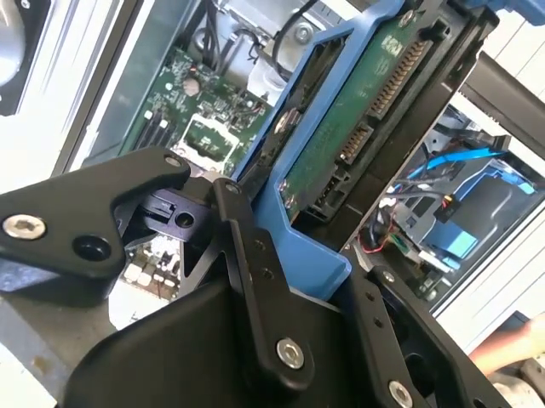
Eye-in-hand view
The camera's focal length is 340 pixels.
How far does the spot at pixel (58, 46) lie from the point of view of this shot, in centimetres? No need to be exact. About 43 centimetres
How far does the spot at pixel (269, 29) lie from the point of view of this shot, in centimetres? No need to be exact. About 34 centimetres
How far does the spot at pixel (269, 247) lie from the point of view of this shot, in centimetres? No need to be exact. About 9 centimetres
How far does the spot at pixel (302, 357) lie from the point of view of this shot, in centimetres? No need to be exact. About 7 centimetres
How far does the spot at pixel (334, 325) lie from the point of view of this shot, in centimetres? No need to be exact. About 9 centimetres
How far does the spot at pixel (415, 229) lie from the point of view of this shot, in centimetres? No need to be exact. About 37 centimetres
